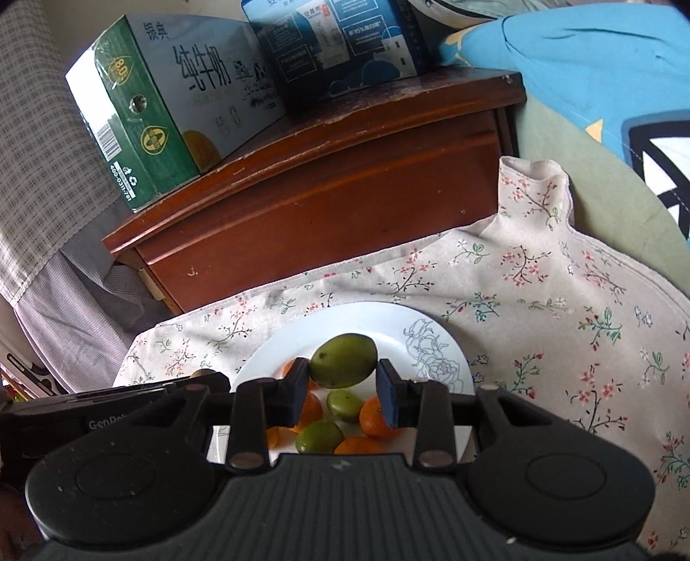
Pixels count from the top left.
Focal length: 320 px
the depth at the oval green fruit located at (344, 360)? Approximately 141 millimeters
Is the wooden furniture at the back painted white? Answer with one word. No
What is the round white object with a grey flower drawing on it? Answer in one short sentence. It is a plate.
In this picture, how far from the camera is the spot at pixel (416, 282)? Approximately 307 millimeters
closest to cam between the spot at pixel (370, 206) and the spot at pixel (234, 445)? The spot at pixel (234, 445)
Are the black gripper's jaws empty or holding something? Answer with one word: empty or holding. Holding
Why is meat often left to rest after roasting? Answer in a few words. So it keeps its juices
